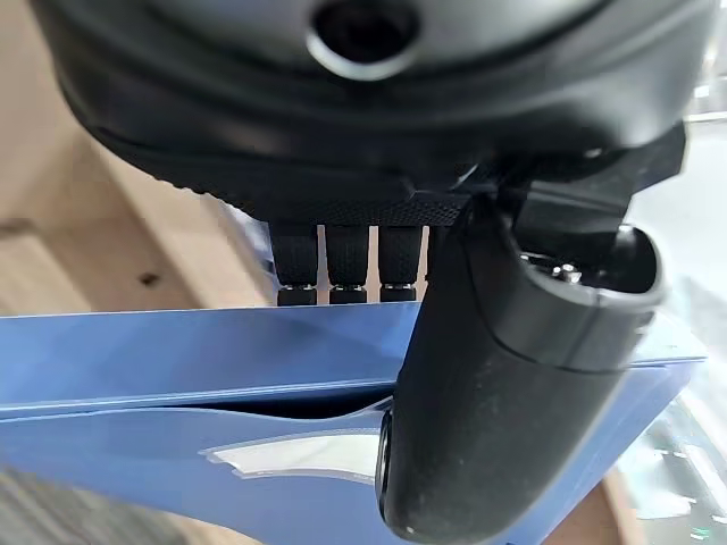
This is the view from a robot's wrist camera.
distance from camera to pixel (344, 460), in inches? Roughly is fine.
5 inches.
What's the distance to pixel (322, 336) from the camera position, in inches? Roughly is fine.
5 inches.
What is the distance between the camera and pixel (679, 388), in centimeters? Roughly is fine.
12 centimeters.
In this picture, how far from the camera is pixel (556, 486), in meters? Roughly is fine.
0.16 meters.
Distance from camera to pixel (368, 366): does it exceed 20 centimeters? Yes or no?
No.
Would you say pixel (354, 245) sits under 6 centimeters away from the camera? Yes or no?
No.
